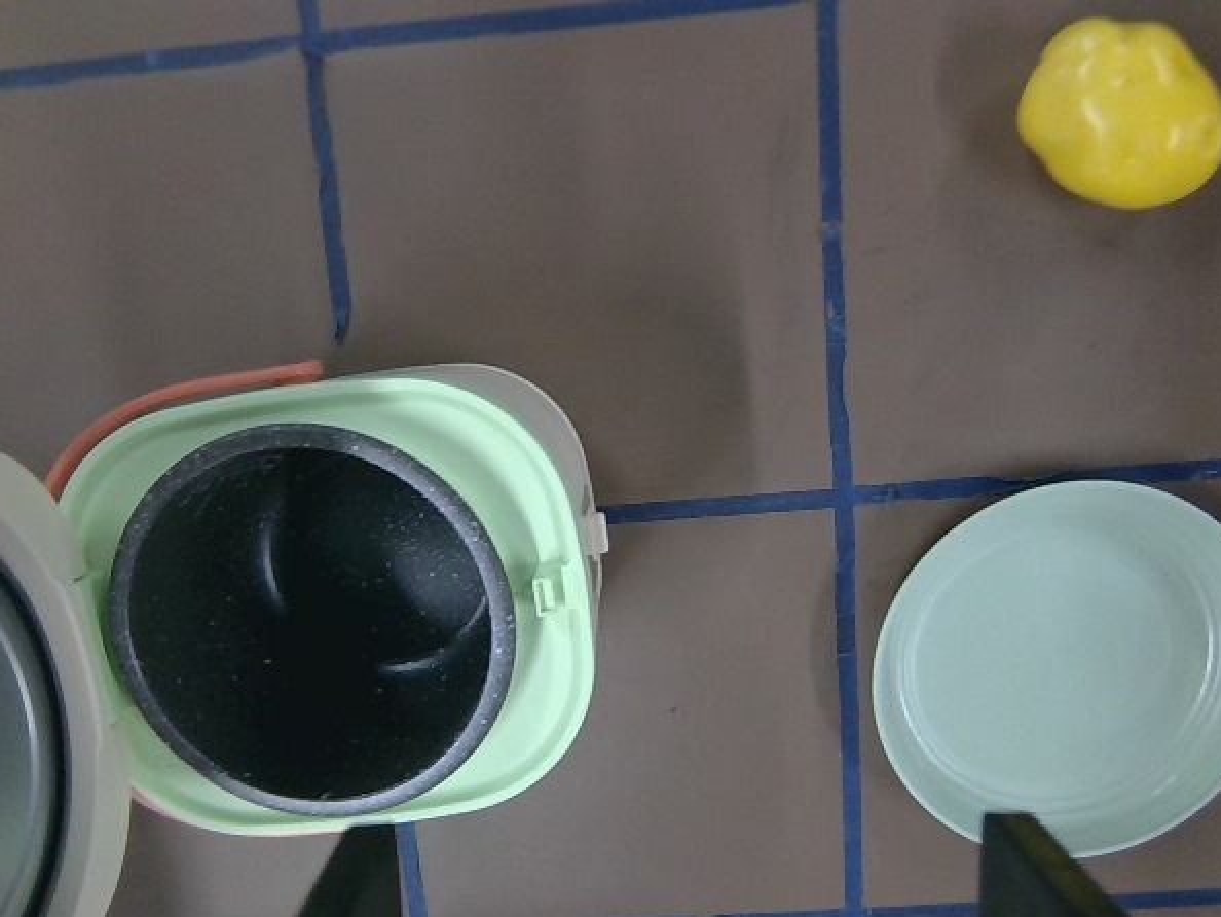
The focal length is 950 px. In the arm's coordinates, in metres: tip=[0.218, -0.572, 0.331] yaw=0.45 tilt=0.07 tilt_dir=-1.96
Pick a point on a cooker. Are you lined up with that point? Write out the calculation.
Cooker: at (547, 443)
Where the gripper would land: (672, 514)
Gap right in the picture ≈ -0.046 m
Gap up in the picture ≈ 0.050 m
Picture right, in the arm's axes = (cos(yaw), sin(yaw)) = (cos(0.45), sin(0.45)) = (0.900, 0.435)
Picture up, in the arm's axes = (-sin(yaw), cos(yaw)) = (-0.435, 0.900)
Move = gap right × picture right + gap up × picture up = -0.046 × (0.900, 0.435) + 0.050 × (-0.435, 0.900) = (-0.063, 0.025) m
Target = tip + move = (0.218, -0.572) + (-0.063, 0.025) = (0.155, -0.547) m
Length of the move = √((-0.063)² + 0.025²) = 0.068 m
Lined up (within 0.02 m)? 0.068 ≥ 0.02, so no
